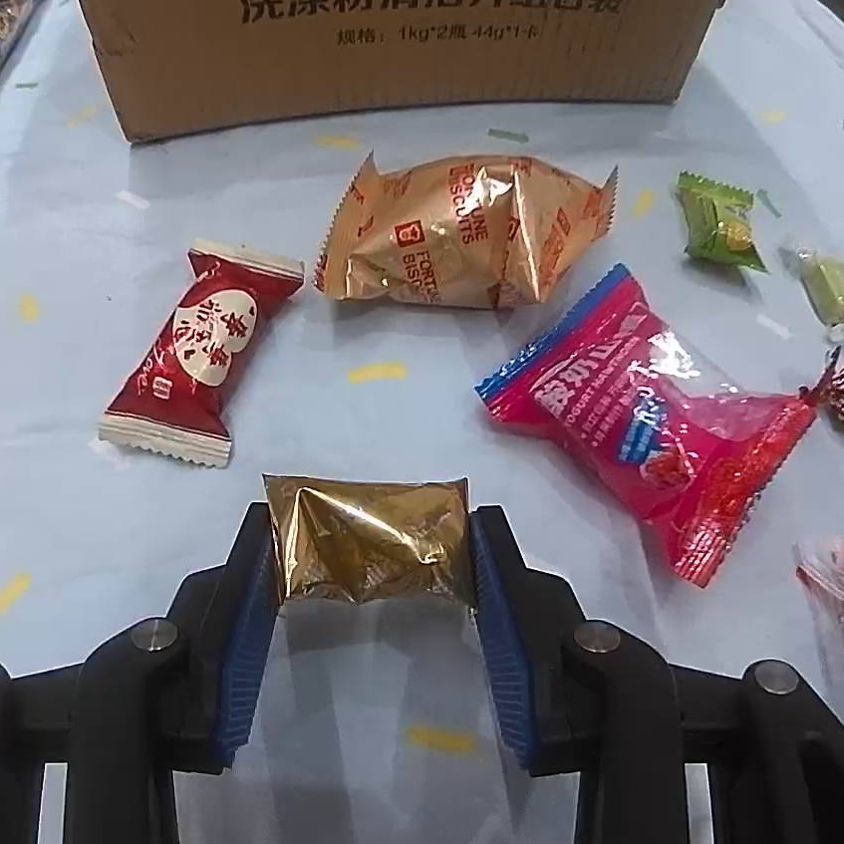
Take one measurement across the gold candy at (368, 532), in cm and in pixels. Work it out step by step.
Actual size ≈ 2.2 cm
Opposite edges: (367, 601), (370, 482)
Size in the image = √((370 − 367)² + (601 − 482)²) = 119 px
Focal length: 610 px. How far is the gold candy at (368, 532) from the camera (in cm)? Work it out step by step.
Distance from the camera = focal length × actual size ÷ size in the image = 610 × 2.2 ÷ 119 = 11.3 cm
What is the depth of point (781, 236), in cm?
19.1
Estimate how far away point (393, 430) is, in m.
0.16
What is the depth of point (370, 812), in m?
0.11
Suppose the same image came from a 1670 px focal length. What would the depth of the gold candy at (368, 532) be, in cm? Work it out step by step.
Distance from the camera = focal length × actual size ÷ size in the image = 1670 × 2.2 ÷ 119 = 30.9 cm
